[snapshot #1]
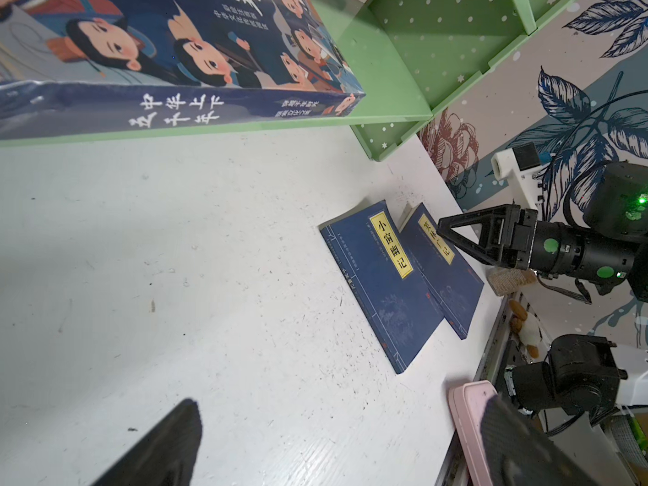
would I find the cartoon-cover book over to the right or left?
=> left
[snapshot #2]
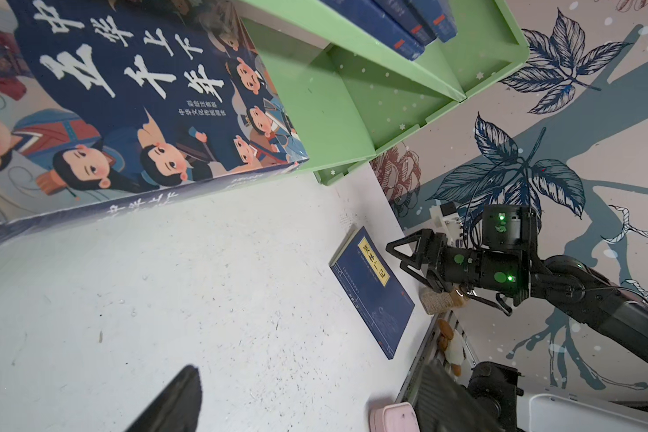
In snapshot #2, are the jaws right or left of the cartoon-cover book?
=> right
